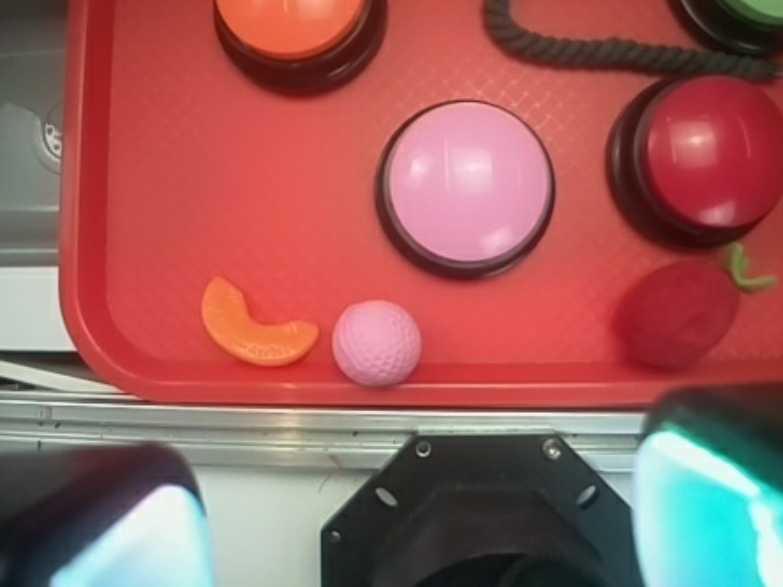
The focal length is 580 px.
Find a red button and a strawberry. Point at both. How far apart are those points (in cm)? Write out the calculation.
Red button: at (716, 154), depth ≈ 25.7 cm
Strawberry: at (676, 311), depth ≈ 25.3 cm
Offset across the image ≈ 7.3 cm
Depth offset = 25.7 − 25.3 = 0.4 cm
Straight-line distance = √(offset across the image² + depth offset²) = √(7.3² + 0.4²) = 7.3 cm
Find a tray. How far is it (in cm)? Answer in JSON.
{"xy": [163, 194], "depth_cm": 29.0}
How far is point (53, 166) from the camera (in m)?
0.29
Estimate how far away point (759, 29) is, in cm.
27.4
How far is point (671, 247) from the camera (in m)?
0.29
